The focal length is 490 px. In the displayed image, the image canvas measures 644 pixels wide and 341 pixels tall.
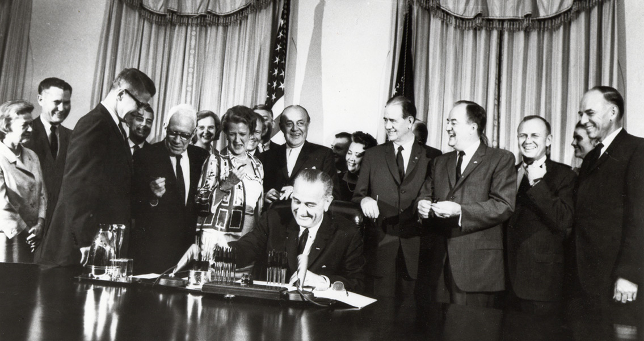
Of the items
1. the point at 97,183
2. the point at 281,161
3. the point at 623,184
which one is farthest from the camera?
the point at 281,161

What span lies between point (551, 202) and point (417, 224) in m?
0.81

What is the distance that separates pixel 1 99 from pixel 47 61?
48cm

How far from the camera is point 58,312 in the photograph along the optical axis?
1404 mm

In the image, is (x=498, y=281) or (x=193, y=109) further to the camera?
(x=193, y=109)

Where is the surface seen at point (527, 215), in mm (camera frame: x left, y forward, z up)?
(-1250, 2982, -271)

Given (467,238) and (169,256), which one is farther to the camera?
(169,256)

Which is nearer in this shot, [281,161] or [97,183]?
[97,183]

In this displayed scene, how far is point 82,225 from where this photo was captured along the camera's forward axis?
10.3ft

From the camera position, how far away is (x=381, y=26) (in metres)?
4.42

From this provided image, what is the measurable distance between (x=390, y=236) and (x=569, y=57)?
2239 mm

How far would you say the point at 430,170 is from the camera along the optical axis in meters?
3.31

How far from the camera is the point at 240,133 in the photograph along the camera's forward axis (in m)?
4.11

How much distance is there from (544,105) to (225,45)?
2.89 metres

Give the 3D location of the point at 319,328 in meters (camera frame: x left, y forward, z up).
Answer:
(0.01, 1.39, -0.45)

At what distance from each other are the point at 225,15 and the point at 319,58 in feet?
3.28

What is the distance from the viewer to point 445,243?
3031 millimetres

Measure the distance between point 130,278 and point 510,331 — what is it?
1525 mm

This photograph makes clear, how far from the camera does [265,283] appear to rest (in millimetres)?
2090

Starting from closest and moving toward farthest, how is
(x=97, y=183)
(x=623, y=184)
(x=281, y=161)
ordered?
(x=623, y=184)
(x=97, y=183)
(x=281, y=161)

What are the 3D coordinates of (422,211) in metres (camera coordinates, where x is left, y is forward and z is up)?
(-0.58, 2.83, -0.23)

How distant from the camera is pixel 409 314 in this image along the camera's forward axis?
5.39 feet

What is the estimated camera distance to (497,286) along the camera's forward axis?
281cm
